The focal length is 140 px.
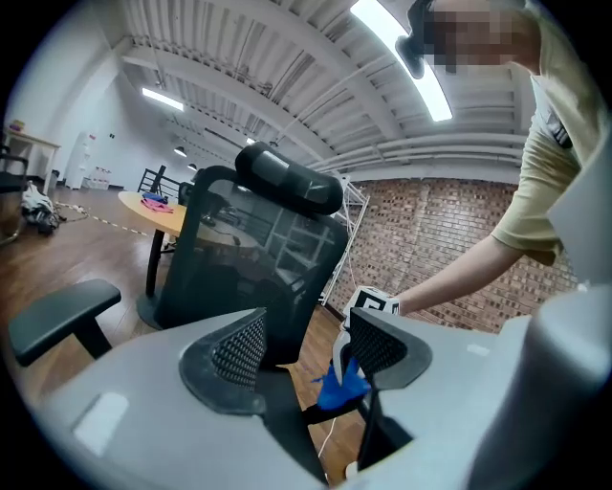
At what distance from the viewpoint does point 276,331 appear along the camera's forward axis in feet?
1.227

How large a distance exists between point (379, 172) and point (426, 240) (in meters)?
1.468

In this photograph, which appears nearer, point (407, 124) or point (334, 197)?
point (334, 197)

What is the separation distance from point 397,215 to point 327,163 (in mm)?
1833

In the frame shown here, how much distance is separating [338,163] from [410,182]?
1452mm

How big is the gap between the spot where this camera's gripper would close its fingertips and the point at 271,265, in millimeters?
306

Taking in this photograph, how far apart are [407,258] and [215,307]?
187.9 centimetres

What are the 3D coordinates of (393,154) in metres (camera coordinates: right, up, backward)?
(1.245, 1.253, -1.720)

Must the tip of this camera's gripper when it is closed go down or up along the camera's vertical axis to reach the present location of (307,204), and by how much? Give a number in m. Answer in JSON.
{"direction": "up", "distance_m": 0.169}

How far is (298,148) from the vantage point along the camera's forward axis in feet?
10.551

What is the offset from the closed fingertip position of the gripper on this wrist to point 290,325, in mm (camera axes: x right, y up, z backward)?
(-58, -197, -279)

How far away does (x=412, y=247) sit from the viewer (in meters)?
1.518

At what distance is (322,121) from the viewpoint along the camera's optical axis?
2.124 m

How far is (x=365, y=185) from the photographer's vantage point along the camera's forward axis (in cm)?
241.4

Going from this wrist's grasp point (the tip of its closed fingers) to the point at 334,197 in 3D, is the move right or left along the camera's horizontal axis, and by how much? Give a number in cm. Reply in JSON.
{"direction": "right", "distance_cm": 7.7}

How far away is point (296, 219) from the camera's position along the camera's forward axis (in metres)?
0.442

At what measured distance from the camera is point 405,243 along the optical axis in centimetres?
159.7

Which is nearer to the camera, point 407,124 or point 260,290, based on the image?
point 260,290

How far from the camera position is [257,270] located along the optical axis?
38.1 cm

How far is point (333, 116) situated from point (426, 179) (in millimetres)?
1753

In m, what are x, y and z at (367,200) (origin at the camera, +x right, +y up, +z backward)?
(0.992, 0.669, -2.224)

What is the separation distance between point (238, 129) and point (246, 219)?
4.435m

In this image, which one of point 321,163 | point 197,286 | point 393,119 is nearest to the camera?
point 197,286

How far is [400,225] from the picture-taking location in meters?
1.722

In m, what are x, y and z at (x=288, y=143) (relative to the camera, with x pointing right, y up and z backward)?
(-0.464, 2.400, -3.119)

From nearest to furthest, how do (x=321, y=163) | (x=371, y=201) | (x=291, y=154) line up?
(x=371, y=201) < (x=321, y=163) < (x=291, y=154)
